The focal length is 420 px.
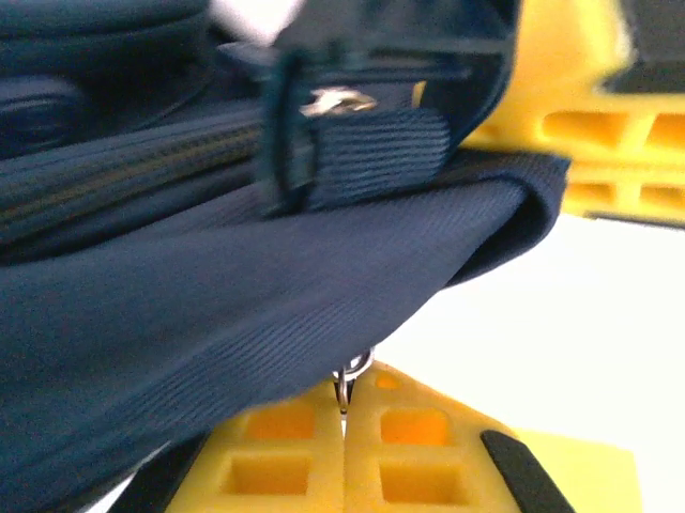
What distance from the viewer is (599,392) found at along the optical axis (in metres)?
0.260

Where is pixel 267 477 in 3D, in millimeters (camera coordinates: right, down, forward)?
(-10, 32, 60)

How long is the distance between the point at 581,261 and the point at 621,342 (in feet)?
0.202

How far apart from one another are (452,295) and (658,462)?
6.44 inches

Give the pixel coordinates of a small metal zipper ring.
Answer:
(351, 373)

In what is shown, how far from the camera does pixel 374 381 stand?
8.1cm

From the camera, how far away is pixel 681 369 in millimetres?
296

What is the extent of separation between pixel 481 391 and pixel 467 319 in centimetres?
4.1

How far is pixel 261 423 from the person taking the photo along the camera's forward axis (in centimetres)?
7.1

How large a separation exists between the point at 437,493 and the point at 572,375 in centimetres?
23.9

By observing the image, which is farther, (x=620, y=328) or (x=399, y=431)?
(x=620, y=328)

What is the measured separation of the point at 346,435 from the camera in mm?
63

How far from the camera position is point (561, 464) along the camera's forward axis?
0.227 meters

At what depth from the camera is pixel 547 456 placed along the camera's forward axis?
225 mm

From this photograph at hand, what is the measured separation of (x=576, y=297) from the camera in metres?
0.288

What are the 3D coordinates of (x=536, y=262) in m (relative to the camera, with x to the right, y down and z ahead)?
(0.137, 0.004, 0.289)

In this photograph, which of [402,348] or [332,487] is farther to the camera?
[402,348]
